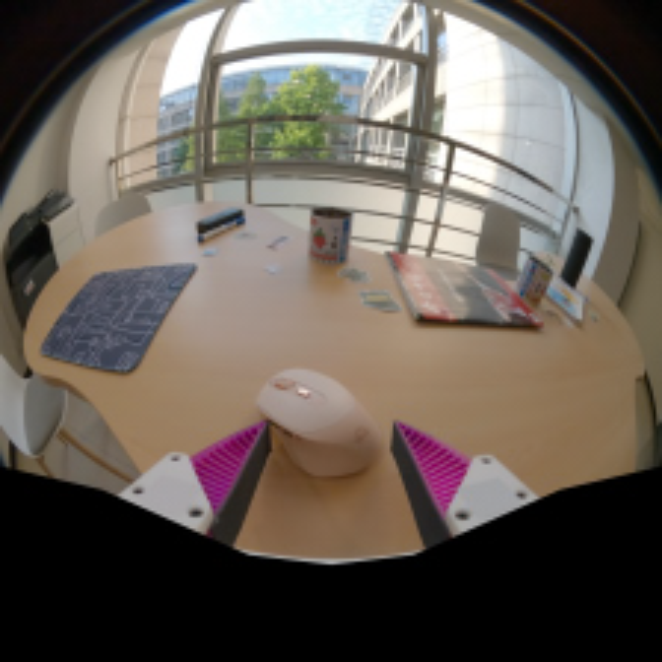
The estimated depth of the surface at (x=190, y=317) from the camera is 12.0 inches.
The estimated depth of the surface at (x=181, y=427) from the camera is 7.7 inches.
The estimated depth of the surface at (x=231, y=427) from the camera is 8.0 inches.
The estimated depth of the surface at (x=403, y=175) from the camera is 59.7 inches.
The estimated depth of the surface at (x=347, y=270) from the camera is 16.8 inches.
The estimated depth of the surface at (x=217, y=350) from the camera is 10.6 inches.
